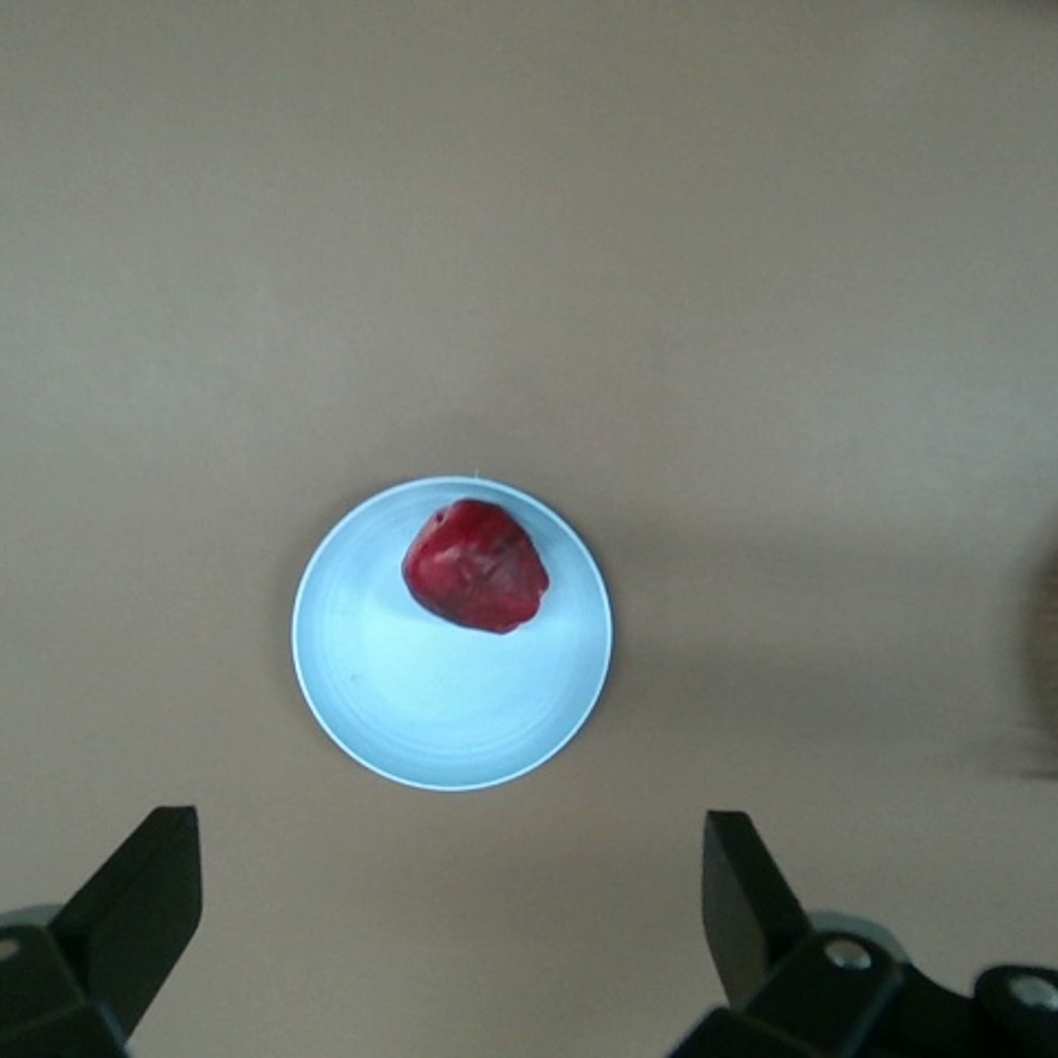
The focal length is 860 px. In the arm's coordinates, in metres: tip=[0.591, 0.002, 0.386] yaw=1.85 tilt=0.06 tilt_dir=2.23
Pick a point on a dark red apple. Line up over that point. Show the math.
Dark red apple: at (470, 567)
Going straight down, the gripper lands at: (458, 610)
Offset right in the picture ≈ 0.008 m
Offset up in the picture ≈ 0.025 m
Picture right, in the arm's axes = (cos(yaw), sin(yaw)) = (cos(1.85), sin(1.85)) = (-0.276, 0.961)
Picture up, in the arm's axes = (-sin(yaw), cos(yaw)) = (-0.961, -0.276)
Move = offset right * picture right + offset up * picture up = 0.008 * (-0.276, 0.961) + 0.025 * (-0.961, -0.276) = (-0.026, 0.001) m
Target = tip + move = (0.591, 0.002) + (-0.026, 0.001) = (0.565, 0.003) m
Distance to move = sqrt((-0.026)^2 + 0.001^2) = 0.026 m
Already lined up (within 0.02 m)? 0.026 >= 0.02, so no
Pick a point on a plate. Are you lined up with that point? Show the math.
Plate: at (446, 706)
Going straight down, the gripper lands at: (458, 610)
Offset right in the picture ≈ -0.010 m
Offset up in the picture ≈ -0.073 m
Picture right, in the arm's axes = (cos(yaw), sin(yaw)) = (cos(1.85), sin(1.85)) = (-0.276, 0.961)
Picture up, in the arm's axes = (-sin(yaw), cos(yaw)) = (-0.961, -0.276)
Move = offset right * picture right + offset up * picture up = -0.010 * (-0.276, 0.961) + (-0.073) * (-0.961, -0.276) = (0.073, 0.011) m
Target = tip + move = (0.591, 0.002) + (0.073, 0.011) = (0.664, 0.013) m
Distance to move = sqrt(0.073^2 + 0.011^2) = 0.074 m
Lined up (within 0.02 m)? 0.074 >= 0.02, so no
